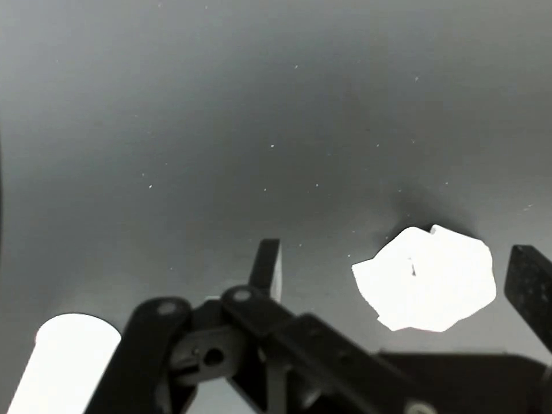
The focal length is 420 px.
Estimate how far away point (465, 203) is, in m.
0.45
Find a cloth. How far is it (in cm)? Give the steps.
Position in the image: (429, 282)
Edges: (375, 310), (484, 244)
Size in the image = √((484 − 375)² + (310 − 244)²) = 127 px
Actual size ≈ 14.6 cm
Depth = focal length × actual size ÷ size in the image = 420 × 14.6 ÷ 127 = 48.3 cm
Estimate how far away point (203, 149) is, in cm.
38.7
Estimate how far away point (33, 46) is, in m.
0.33
